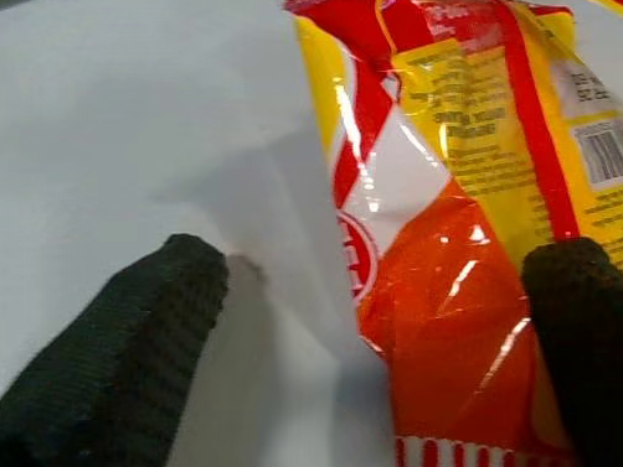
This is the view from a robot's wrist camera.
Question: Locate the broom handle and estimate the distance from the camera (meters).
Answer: I don't see the broom handle anywhere in the frame.

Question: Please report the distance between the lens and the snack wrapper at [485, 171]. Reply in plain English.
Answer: I'd estimate 0.10 metres.

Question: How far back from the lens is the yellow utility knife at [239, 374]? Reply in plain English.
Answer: This photo doesn't show any yellow utility knife.

